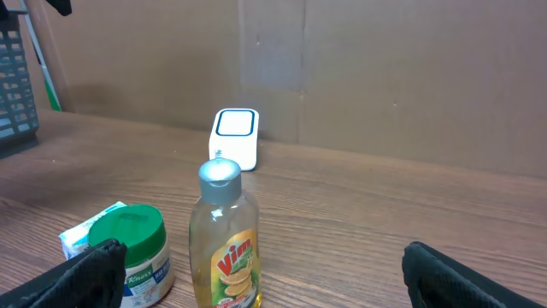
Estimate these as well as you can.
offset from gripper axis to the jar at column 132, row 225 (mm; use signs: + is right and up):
[-134, -101]
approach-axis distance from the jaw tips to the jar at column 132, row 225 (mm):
138
